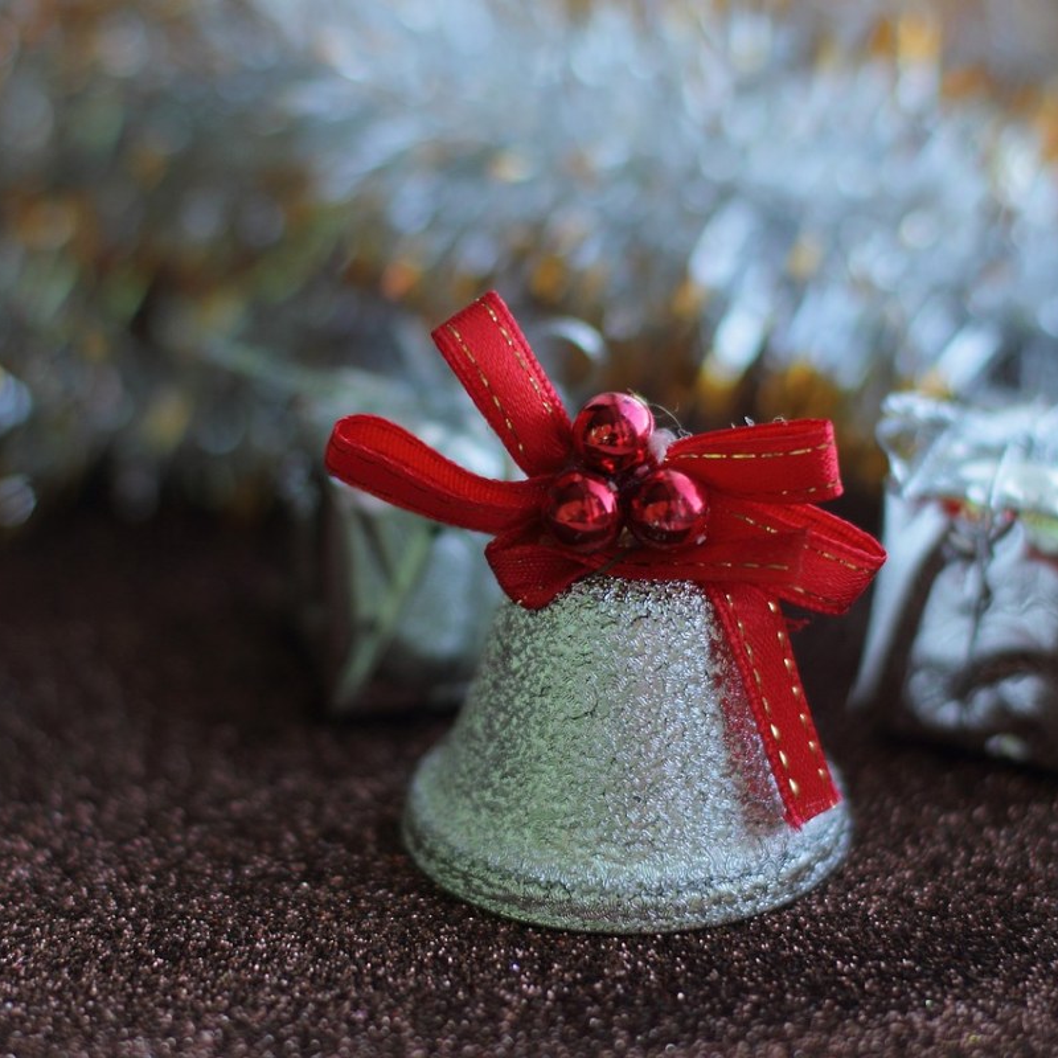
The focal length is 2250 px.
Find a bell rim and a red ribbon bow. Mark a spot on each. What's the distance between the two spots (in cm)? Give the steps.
Bell rim: pixel (623, 899), depth ≈ 21.0 cm
Red ribbon bow: pixel (725, 564), depth ≈ 20.9 cm
Offset in the image plane ≈ 3.3 cm
Depth offset = 21.0 - 20.9 = 0.1 cm
Distance = √(offset in the image plane² + depth offset²) = √(3.3² + 0.1²) = 3.3 cm
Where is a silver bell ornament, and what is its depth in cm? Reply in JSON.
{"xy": [624, 651], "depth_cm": 21.1}
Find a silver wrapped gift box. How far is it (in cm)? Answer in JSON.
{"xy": [1036, 578], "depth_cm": 23.1}
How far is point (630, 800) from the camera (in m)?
0.212
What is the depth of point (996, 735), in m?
0.240
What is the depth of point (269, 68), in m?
0.283
